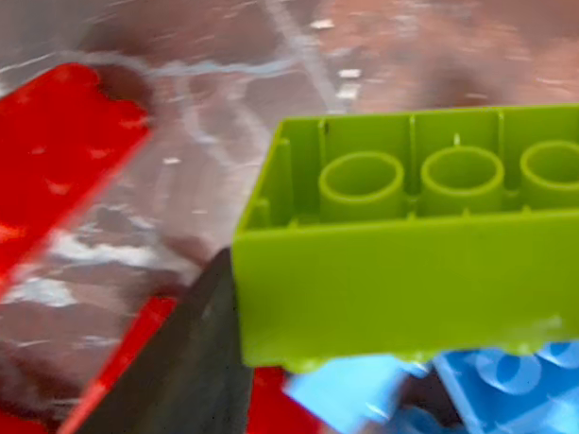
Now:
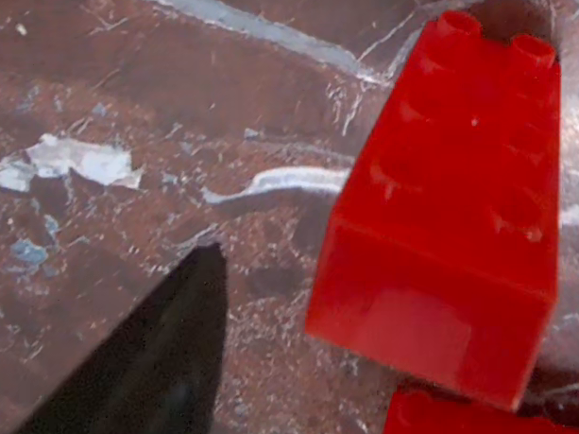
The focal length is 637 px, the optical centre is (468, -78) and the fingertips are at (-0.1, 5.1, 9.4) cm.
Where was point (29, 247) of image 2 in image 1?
out of view
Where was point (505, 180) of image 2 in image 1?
[23, 199]
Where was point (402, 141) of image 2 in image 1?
out of view
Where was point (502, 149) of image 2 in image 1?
[37, 176]
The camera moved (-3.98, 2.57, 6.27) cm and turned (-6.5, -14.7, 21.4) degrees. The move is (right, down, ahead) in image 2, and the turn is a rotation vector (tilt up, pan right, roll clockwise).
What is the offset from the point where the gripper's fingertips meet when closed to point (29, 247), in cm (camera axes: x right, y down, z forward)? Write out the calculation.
Same point in image 1: out of view, so can't triangulate
Estimated depth: about 18.0 cm
Right of the camera: about -12.4 cm
Down from the camera: about 8.6 cm
Offset = (right, down, depth) - fingertips = (-12.4, 8.6, 18.0) - (-0.1, 5.1, 9.4) = (-12.3, 3.5, 8.6) cm
If I closed now, would that point be between the fingertips? no
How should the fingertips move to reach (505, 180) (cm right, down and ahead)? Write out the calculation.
Same point in image 1: (23, 199)
Lens distortion: small
Without the rotation = (23, 199) rotated by (6.5, 14.7, -21.4) degrees = (339, 186)
Disparity in x = 339 - 505 = -166 px
Pixels from centre = 339 - 468 = -129 px
Depth = (focal length * move right - pixels from centre * move ahead) / disparity = (637 * (-3.98) - (-129) * 6.27) / (-166) = (-2535.26 - (-808.83)) / (-166) = -1726.43 / (-166) = 10.4 cm
Right of the camera: about 0.6 cm
Down from the camera: about 3.9 cm
Offset = (right, down, depth) - fingertips = (0.6, 3.9, 10.4) - (-0.1, 5.1, 9.4) = (0.7, -1.2, 1.0) cm
If I closed now, would that point be between the fingertips? maybe
